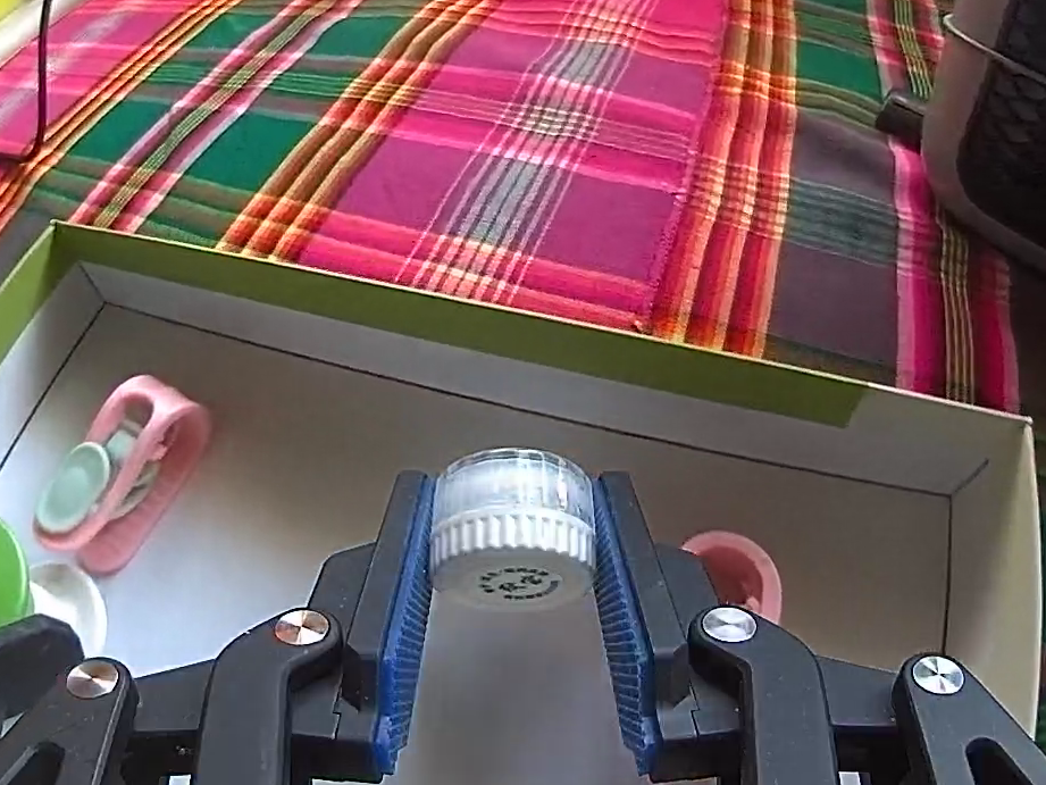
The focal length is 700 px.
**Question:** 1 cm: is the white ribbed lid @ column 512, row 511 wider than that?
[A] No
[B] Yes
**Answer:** B

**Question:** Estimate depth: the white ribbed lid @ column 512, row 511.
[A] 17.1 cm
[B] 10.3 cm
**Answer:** B

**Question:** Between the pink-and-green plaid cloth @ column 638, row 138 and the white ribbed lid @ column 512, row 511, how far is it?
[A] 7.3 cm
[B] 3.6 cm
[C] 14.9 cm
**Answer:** C

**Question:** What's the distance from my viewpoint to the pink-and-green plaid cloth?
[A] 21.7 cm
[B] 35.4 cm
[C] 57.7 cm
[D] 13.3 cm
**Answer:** A

